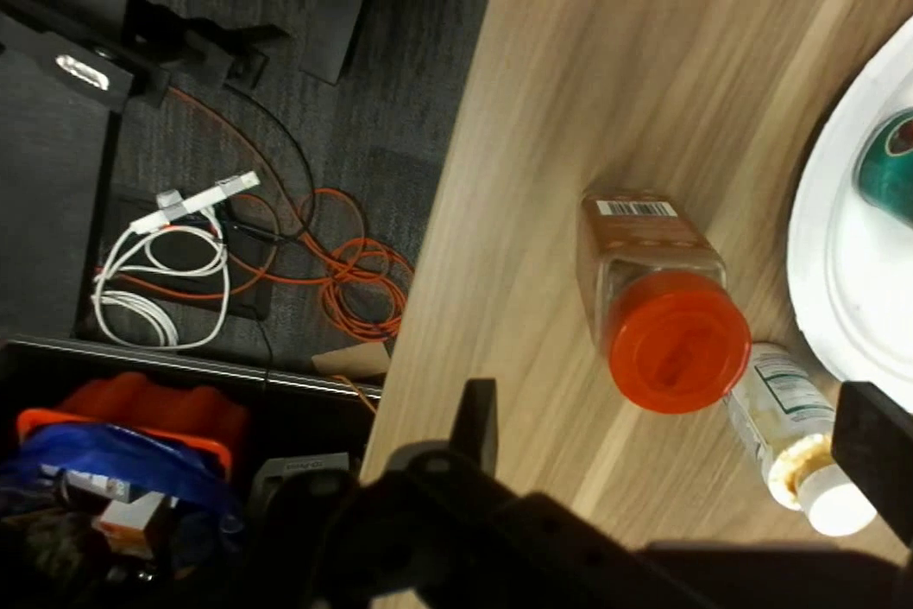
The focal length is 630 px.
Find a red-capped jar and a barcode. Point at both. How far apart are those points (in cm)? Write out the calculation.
Red-capped jar: at (667, 322), depth: about 18.5 cm
Barcode: at (613, 208), depth: about 24.8 cm
Difference across the image: about 4.5 cm
Depth difference = 24.8 - 18.5 = 6.3 cm
Distance = sqrt(difference across the image^2 + depth difference^2) = sqrt(4.5^2 + 6.3^2) = 7.7 cm
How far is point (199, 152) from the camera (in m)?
1.30
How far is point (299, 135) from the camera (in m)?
1.30
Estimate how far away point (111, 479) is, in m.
1.18
